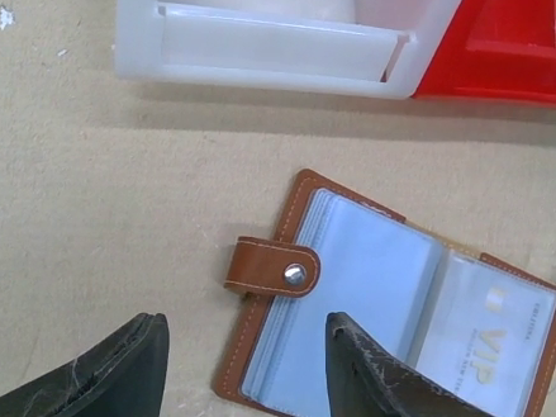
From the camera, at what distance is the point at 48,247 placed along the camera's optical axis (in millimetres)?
205

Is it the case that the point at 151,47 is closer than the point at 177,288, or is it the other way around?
the point at 151,47

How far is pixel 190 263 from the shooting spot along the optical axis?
0.733 ft

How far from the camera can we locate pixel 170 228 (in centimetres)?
22.1

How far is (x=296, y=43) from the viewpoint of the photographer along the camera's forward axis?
20.2 centimetres

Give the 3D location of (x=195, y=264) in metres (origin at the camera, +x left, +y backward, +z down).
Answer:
(0.034, -0.224, 0.023)

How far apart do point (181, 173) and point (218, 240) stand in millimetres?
32

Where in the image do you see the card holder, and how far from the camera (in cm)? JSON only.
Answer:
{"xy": [386, 306], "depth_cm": 23.9}

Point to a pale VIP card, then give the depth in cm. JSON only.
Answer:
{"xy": [486, 337], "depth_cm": 25.3}

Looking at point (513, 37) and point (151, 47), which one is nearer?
point (151, 47)

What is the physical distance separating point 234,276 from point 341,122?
8.8cm

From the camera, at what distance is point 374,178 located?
25.6 centimetres

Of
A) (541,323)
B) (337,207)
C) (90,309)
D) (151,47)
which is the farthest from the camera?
(541,323)

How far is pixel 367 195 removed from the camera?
0.254 m

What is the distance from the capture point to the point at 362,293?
0.235 meters

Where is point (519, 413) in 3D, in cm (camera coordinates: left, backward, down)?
(-11.4, -25.2, 9.7)

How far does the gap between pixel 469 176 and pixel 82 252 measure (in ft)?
0.612

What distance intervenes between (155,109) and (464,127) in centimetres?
15.3

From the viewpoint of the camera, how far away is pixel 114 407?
0.312 ft
